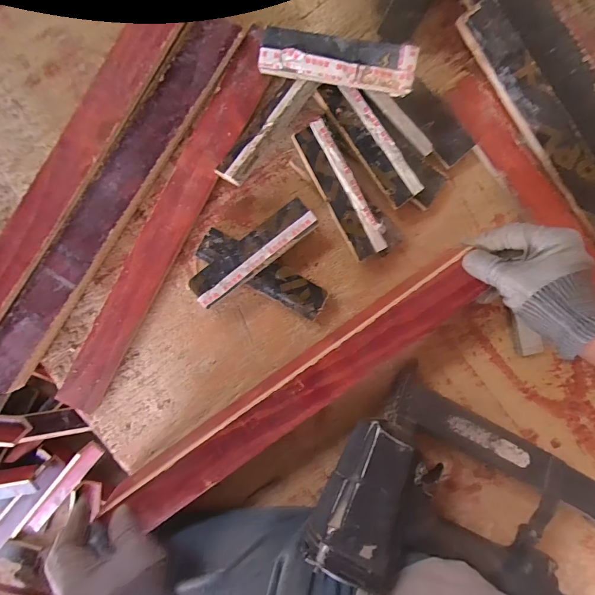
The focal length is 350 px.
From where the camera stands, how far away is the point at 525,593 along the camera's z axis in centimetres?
35.2

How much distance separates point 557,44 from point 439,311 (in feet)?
1.11

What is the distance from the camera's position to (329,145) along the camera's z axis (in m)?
0.39

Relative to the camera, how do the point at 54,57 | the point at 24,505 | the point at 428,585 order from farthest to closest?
the point at 24,505 → the point at 54,57 → the point at 428,585

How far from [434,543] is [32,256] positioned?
0.55 metres

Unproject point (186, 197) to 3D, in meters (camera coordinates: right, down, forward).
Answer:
(-0.132, -0.120, 0.413)

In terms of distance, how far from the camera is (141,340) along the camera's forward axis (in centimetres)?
43.4

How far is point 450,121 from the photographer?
1.332ft

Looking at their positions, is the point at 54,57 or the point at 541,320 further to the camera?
the point at 54,57

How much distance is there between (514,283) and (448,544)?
0.922 feet

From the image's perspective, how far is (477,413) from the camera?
1.427 feet

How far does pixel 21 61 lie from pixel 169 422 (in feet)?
1.53

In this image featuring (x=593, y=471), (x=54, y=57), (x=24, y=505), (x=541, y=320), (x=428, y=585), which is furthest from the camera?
(x=24, y=505)

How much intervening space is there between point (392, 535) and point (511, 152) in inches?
17.42

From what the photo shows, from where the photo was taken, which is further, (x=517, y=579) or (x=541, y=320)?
(x=517, y=579)

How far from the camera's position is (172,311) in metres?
0.43

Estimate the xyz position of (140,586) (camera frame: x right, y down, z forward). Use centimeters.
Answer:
(-13.6, 25.1, 30.0)

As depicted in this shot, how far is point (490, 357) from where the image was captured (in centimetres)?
43.8

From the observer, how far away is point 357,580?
31.9 cm

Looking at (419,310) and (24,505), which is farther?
(24,505)

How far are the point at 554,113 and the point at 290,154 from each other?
0.996 feet

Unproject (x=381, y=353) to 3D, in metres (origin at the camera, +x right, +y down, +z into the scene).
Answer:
(0.093, 0.062, 0.384)

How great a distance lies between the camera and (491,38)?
0.39 m
